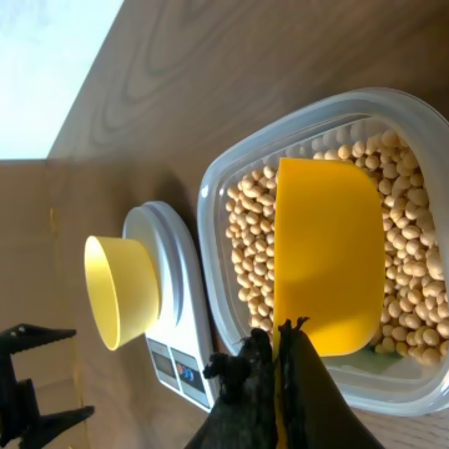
**Question:** Looking at this frame, should the TCP go left to align with the scoop seen at (331, 232)? Format: JSON
**Answer:** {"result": false}

**Question:** To center the gripper's aim on the scoop seen at (331, 232), which vertical direction in the camera picture? Format: JSON
**Answer:** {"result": "up"}

**Question:** The scale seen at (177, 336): how far in front of the fingers, along the direction the hand points, in centimeters? Format: JSON
**Answer:** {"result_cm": 26.3}

